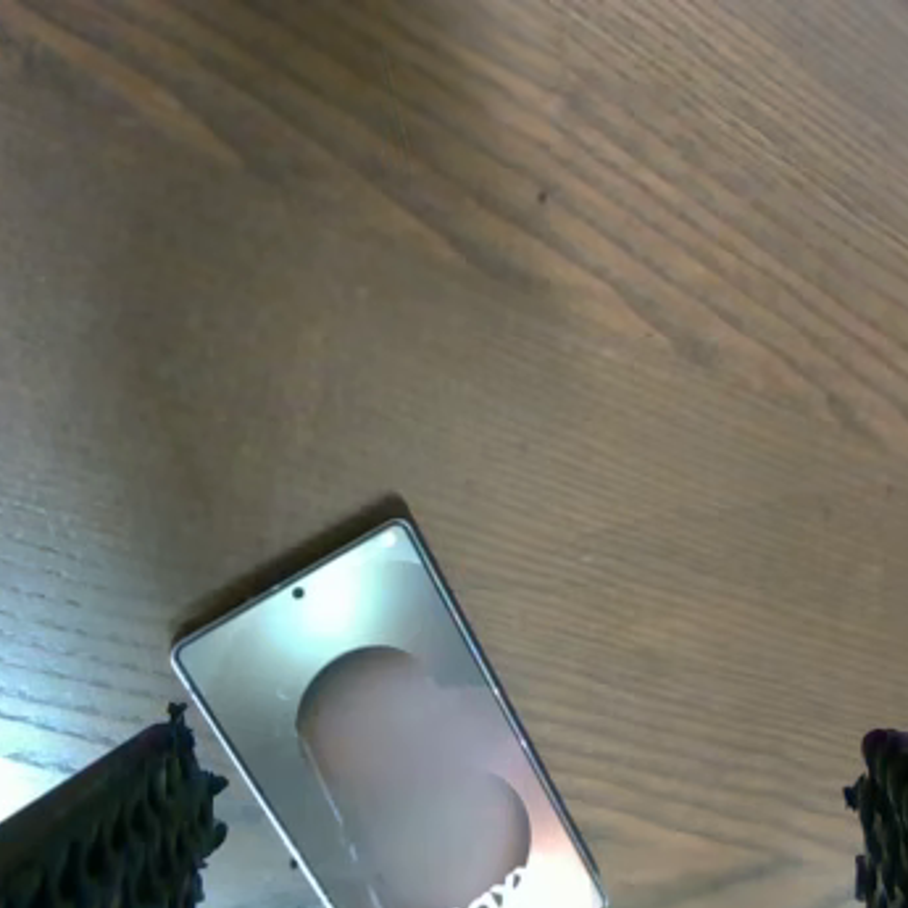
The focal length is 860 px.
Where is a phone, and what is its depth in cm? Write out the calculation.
Pixel: (343, 682)
Edges: (288, 841), (511, 710)
Apparent size = √((511 − 288)² + (841 − 710)²) = 259 px
Physical size ≈ 8.0 cm
Depth = focal length × physical size ÷ apparent size = 860 × 8.0 ÷ 259 = 26.6 cm
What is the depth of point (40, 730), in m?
0.228
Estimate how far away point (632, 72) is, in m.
0.311
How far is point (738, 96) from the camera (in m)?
0.334
